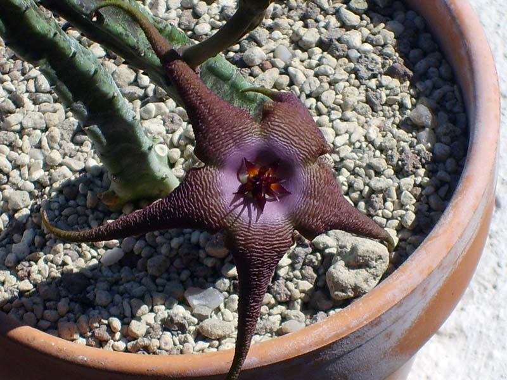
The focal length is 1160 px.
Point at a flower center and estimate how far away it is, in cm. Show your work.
Pixel: (261, 183)
Edges: (241, 173), (282, 196)
Size in pixels = sqrt((282 - 241)^2 + (196 - 173)^2) = 47 px
Physical size ≈ 1.2 cm
Distance = focal length * physical size / size in pixels = 1160 * 1.2 / 47 = 29.6 cm
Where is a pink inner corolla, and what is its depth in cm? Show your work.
Pixel: (281, 174)
Edges: (250, 221), (271, 142)
Size in pixels = sqrt((271 - 250)^2 + (221 - 142)^2) = 82 px
Physical size ≈ 2.1 cm
Distance = focal length * physical size / size in pixels = 1160 * 2.1 / 82 = 29.7 cm
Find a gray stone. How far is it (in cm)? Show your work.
Pixel: (355, 266)
Edges: (334, 299), (372, 240)
Size in pixels = sqrt((372 - 334)^2 + (299 - 240)^2) = 70 px
Physical size ≈ 2.2 cm
Distance = focal length * physical size / size in pixels = 1160 * 2.2 / 70 = 36.5 cm
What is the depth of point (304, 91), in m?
0.421
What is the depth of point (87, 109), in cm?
33.8
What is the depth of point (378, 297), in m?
0.337
